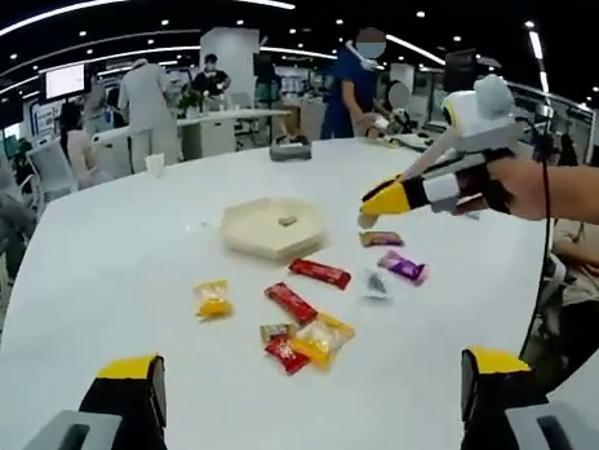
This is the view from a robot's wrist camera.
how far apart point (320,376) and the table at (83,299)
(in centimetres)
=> 39.7 centimetres.
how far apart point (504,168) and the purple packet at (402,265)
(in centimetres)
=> 25.4 centimetres.
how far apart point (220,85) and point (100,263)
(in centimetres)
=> 406.8 centimetres.
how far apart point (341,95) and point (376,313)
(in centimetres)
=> 154.6 centimetres.
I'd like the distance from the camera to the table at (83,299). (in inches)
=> 13.4 inches.
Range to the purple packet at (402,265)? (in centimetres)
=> 42.7 centimetres.
